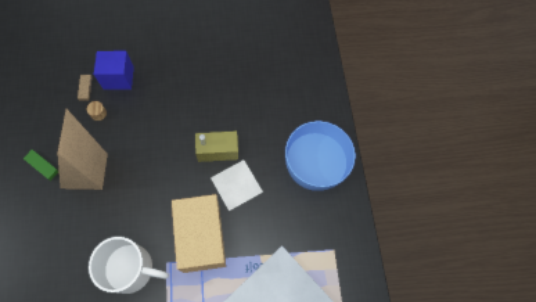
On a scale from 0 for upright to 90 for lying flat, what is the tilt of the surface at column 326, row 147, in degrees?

90

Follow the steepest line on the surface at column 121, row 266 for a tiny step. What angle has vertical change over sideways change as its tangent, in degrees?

0

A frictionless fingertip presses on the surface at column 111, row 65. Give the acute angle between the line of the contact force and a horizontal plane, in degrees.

89

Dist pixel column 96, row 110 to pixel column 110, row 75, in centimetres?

7

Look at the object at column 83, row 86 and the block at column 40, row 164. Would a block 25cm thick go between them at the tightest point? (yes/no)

No

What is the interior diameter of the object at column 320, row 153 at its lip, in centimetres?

12

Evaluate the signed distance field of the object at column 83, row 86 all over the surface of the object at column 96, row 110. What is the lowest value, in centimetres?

2

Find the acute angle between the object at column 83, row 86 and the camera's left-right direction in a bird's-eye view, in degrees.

87

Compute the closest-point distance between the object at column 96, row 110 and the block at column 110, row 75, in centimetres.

4

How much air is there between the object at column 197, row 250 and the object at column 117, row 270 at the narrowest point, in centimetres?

2

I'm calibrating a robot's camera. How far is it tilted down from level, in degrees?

71

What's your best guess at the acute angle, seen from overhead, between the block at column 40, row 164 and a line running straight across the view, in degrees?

36

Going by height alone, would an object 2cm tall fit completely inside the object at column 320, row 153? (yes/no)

Yes

